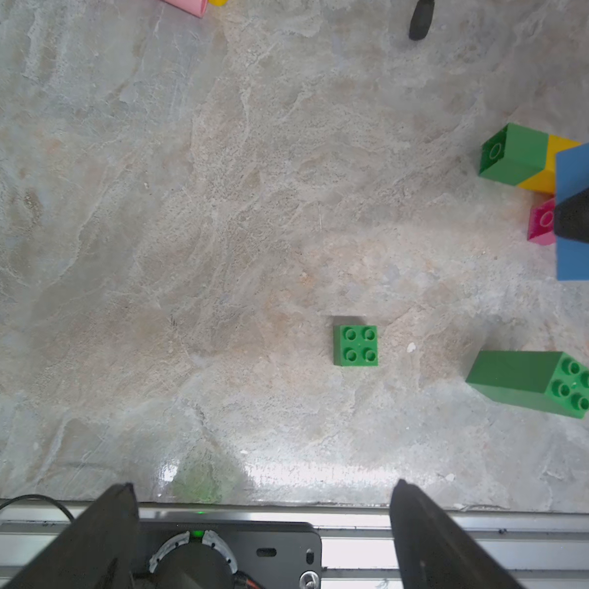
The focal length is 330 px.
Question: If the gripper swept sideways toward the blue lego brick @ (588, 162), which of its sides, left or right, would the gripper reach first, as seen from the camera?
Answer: left

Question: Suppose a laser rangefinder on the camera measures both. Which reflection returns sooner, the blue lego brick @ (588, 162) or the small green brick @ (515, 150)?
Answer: the blue lego brick

